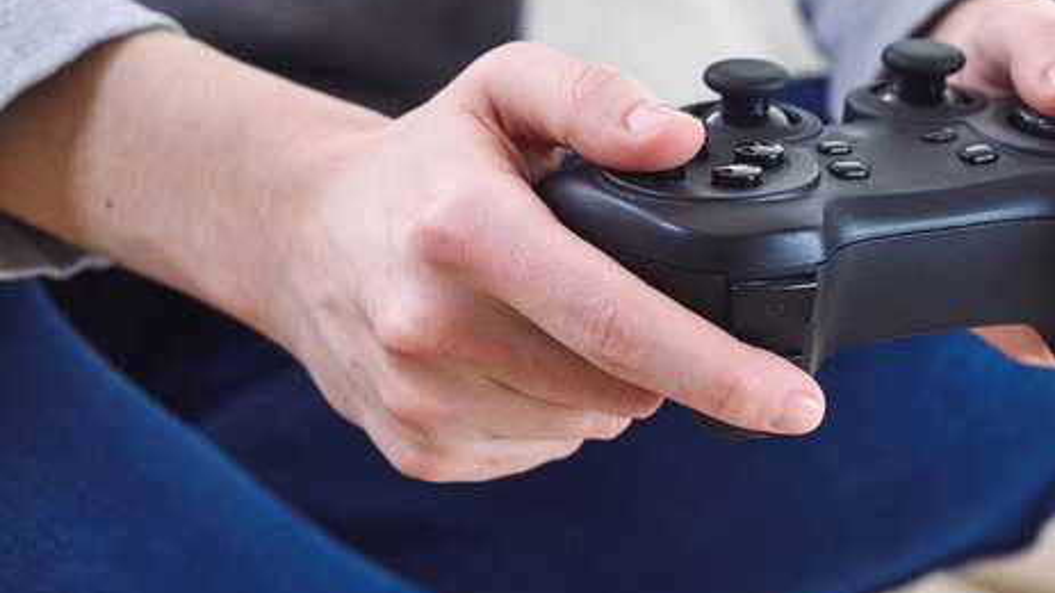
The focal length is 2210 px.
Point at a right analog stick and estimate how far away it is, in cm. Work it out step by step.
Pixel: (921, 69)
Endpoints: (885, 65), (962, 67)
Size in pixels = √((962 - 885)² + (67 - 65)²) = 77 px
Physical size ≈ 1.8 cm
Distance from the camera = focal length · physical size / size in pixels = 2210 · 1.8 / 77 = 51.7 cm
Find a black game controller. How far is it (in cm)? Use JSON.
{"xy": [903, 215], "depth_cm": 47.9}
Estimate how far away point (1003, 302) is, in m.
0.50
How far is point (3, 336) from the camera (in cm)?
53.2
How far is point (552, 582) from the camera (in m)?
0.64
